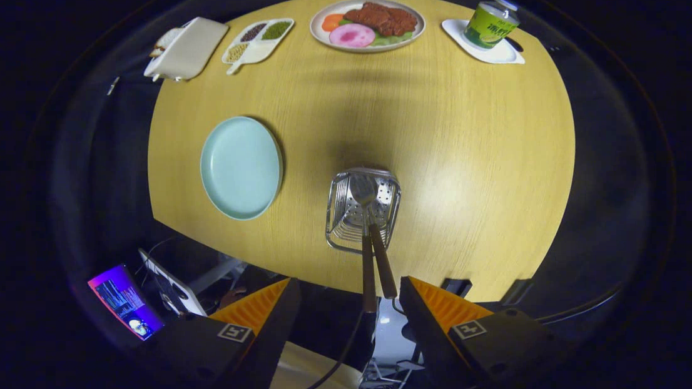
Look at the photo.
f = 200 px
**please estimate depth for the round table at (446, 158)**
10.6 in

**please estimate depth for the plate at (241, 167)**
13.7 in

**please estimate depth for point (468, 285)**
11.1 in

**please estimate depth for point (198, 115)**
13.7 in

**please estimate depth for point (261, 202)**
13.9 in

**please estimate depth for point (445, 172)**
10.8 in

**Depth estimate for point (421, 165), please.**
11.1 in

**What's the camera's distance to point (403, 89)?**
10.2 in

